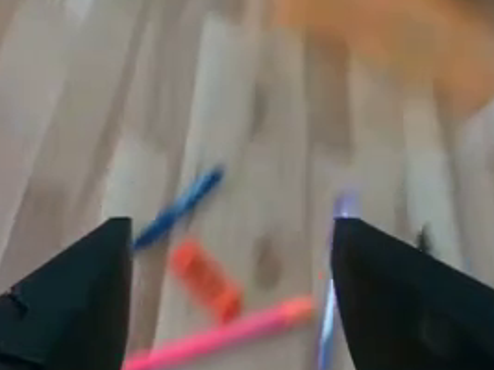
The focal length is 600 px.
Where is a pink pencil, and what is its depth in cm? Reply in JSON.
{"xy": [289, 313], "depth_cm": 35.1}
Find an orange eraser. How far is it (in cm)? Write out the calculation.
Pixel: (195, 267)
Endpoints: (175, 248), (239, 312)
Size in the image = sqrt((239 - 175)**2 + (312 - 248)**2) = 91 px
Actual size ~ 5.2 cm
Distance = focal length * actual size / size in the image = 600 * 5.2 / 91 = 34.3 cm
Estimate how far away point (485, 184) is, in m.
0.498
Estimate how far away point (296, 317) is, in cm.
35.7
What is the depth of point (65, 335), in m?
0.064
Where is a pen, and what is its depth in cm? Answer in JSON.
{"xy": [204, 185], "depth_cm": 38.4}
